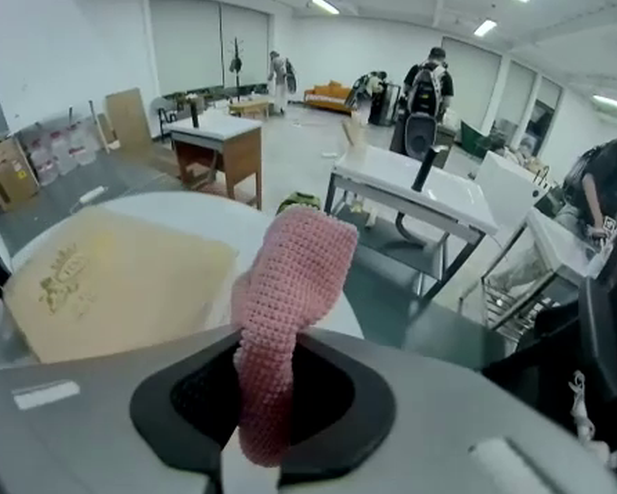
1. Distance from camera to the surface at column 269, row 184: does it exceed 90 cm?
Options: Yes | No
Yes
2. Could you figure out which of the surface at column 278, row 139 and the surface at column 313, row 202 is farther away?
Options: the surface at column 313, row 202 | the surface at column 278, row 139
the surface at column 278, row 139
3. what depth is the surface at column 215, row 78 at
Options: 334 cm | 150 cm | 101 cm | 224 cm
334 cm
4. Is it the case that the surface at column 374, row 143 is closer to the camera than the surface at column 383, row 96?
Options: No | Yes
Yes
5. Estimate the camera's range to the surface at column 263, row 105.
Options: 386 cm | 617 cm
386 cm
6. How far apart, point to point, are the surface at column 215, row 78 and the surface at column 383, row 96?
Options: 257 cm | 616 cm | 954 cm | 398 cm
398 cm
